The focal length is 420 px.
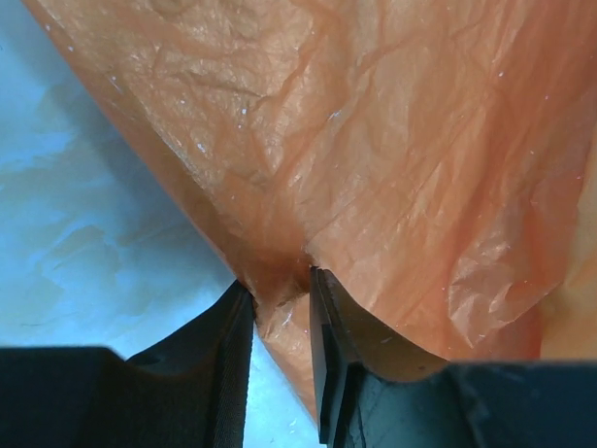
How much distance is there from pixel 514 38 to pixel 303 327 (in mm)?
142

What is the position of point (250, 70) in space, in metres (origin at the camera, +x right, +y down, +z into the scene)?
(-0.014, -0.044, 0.121)

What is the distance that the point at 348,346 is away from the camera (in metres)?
0.082

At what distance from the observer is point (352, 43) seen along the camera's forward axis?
0.135 metres

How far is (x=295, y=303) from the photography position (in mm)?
157

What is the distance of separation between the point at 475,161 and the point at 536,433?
0.168 m

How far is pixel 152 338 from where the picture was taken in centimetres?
14.7

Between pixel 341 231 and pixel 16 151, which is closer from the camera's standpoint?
pixel 16 151

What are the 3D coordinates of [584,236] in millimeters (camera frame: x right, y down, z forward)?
(148, 7, 220)

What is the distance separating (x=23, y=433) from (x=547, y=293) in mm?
246

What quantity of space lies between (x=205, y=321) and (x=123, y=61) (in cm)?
6.7

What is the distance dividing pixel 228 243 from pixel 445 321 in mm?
123

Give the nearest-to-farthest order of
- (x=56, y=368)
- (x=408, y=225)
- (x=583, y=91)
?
(x=56, y=368) → (x=408, y=225) → (x=583, y=91)

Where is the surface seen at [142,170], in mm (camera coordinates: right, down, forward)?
(-46, -16, 121)

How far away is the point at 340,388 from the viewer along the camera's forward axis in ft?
0.276

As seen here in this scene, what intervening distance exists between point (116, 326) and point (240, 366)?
5.7 centimetres

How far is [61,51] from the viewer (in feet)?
0.312

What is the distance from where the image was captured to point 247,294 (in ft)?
0.393

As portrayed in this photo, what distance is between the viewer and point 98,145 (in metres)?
0.111

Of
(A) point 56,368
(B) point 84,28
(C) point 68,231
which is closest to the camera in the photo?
(A) point 56,368

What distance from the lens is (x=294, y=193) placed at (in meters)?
0.142

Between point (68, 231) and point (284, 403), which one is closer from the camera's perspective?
point (68, 231)
